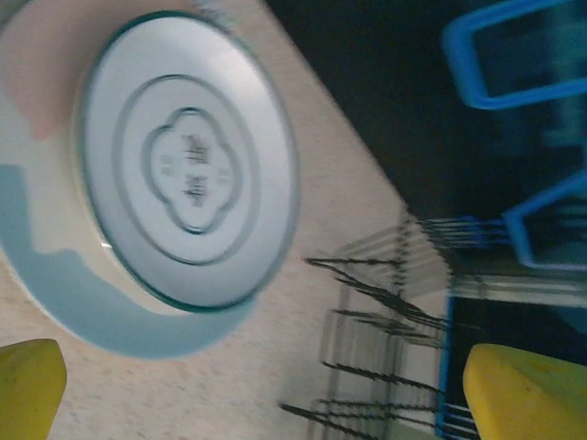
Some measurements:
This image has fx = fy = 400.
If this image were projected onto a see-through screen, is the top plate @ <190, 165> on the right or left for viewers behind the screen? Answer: right
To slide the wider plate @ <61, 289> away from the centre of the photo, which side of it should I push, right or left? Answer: right
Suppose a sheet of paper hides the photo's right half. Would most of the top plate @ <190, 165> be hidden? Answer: no
